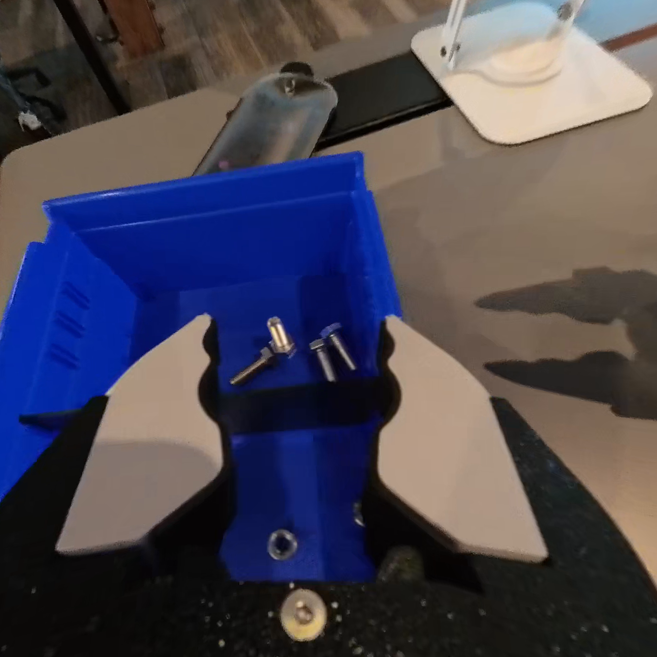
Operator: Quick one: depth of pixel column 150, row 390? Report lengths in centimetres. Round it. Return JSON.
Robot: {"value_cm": 9}
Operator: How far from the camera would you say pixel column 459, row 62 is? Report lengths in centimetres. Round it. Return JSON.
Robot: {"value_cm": 45}
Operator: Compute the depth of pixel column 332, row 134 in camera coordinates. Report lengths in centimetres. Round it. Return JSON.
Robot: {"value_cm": 42}
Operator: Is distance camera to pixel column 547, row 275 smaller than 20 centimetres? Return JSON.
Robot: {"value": false}
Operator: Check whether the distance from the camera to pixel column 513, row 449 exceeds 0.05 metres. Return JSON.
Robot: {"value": true}
